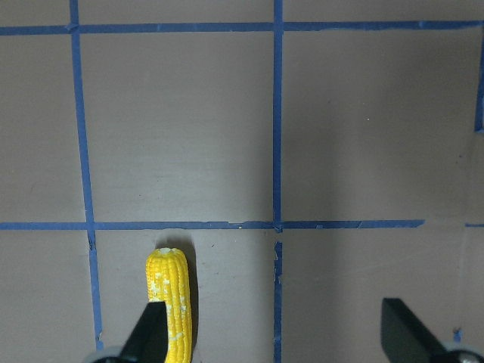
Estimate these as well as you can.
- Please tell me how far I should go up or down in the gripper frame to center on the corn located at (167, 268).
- Down: 68 millimeters
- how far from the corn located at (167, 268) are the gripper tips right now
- Around 268 millimeters
